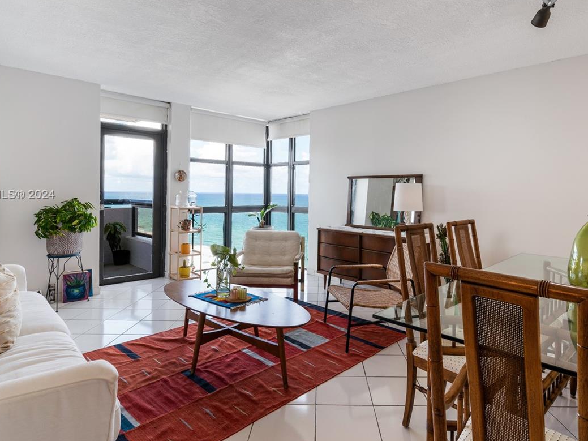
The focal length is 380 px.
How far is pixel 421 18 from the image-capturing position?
2523 mm

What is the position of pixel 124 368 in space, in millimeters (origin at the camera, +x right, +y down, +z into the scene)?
(-1210, 1059, 2941)

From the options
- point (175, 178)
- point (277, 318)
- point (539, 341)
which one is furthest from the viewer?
point (175, 178)

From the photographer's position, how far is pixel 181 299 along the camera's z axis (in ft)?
9.91

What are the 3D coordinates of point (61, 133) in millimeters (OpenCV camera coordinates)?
(-2659, -1025, 4560)

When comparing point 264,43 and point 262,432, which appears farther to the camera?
point 264,43

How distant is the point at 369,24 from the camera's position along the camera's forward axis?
2.67 meters

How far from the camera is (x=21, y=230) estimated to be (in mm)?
4412

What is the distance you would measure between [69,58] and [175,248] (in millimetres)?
2815

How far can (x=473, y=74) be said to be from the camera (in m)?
3.76

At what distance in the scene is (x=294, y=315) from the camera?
2.66 m

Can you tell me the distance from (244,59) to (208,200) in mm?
3228

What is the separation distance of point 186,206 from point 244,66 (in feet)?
8.40

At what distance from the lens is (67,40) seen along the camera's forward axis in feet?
10.8

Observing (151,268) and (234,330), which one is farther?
(151,268)

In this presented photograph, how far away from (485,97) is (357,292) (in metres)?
2.47

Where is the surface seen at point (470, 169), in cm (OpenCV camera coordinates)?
(195, -56, 396)

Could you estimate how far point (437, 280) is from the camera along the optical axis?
109 centimetres

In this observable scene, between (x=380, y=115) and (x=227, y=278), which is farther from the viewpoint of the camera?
(x=380, y=115)

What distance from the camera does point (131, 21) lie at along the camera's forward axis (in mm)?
2833

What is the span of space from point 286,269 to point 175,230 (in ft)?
7.11

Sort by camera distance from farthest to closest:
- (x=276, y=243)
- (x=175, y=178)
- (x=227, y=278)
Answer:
1. (x=175, y=178)
2. (x=276, y=243)
3. (x=227, y=278)

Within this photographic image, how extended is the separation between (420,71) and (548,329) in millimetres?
3062
